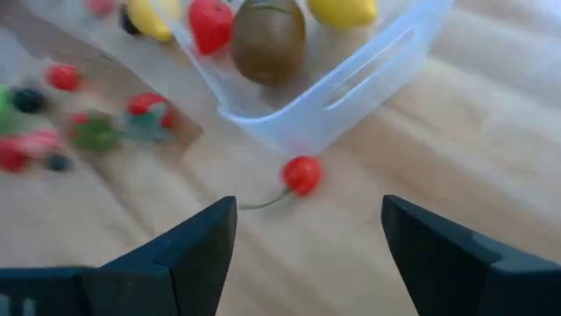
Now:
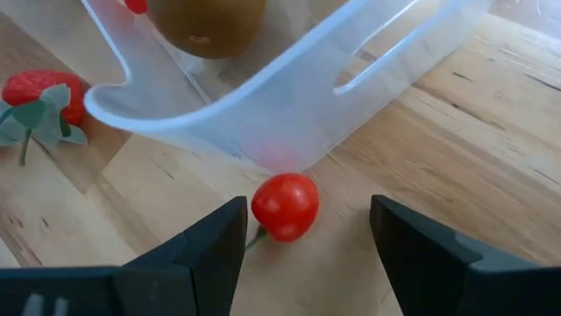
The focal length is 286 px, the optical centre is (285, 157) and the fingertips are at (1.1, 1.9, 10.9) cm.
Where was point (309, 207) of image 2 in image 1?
[316, 176]
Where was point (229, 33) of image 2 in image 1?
[282, 71]
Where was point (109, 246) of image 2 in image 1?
[187, 204]
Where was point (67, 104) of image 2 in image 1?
[163, 114]
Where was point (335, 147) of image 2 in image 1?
[334, 142]
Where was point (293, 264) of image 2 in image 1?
[305, 212]
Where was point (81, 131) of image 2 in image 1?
[169, 132]
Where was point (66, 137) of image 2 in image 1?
[161, 135]
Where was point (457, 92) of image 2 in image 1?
[411, 108]
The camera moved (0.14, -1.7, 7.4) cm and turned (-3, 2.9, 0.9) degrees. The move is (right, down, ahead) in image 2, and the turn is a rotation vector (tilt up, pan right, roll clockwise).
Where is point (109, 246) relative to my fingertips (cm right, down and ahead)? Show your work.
Match in image 1: (187, 204)
Lens distortion: small
Corrected for the turn = (187, 204) rotated by (3, -2.9, -0.9) degrees = (172, 191)
Parallax in x = 172 - 109 = 63 px
Pixels from centre = 172 - 285 = -113 px
Depth = (focal length · move right - pixels from centre · move ahead) / parallax = (286 · 0.14 - (-113) · 7.4) / 63 = (40.04 - (-836.2)) / 63 = 876.24 / 63 = 13.9 cm
Right of the camera = (x - centre x) · depth / focal length = (109 - 285) · 13.9 / 286 = -8.6 cm
Down from the camera = (y - centre y) · depth / focal length = (246 - 157) · 13.9 / 286 = 4.3 cm
Offset = (right, down, depth) - fingertips = (-8.6, 4.3, 13.9) - (1.1, 1.9, 10.9) = (-9.7, 2.4, 3.0) cm
Is that point where the fingertips would close? no
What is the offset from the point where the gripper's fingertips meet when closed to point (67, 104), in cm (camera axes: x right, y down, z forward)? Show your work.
Match in image 1: (163, 114)
Lens distortion: small
Corrected for the turn = (163, 114) rotated by (3, -2.9, -0.9) degrees = (143, 99)
Parallax in x = 143 - 67 = 76 px
Pixels from centre = 143 - 285 = -142 px
Depth = (focal length · move right - pixels from centre · move ahead) / parallax = (286 · 0.14 - (-142) · 7.4) / 76 = (40.04 - (-1050.8)) / 76 = 1090.84 / 76 = 14.4 cm
Right of the camera ≈ -11.2 cm
Down from the camera ≈ -2.7 cm
Offset = (right, down, depth) - fingertips = (-11.2, -2.7, 14.4) - (1.1, 1.9, 10.9) = (-12.3, -4.6, 3.5) cm
Is that point where the fingertips would close? no
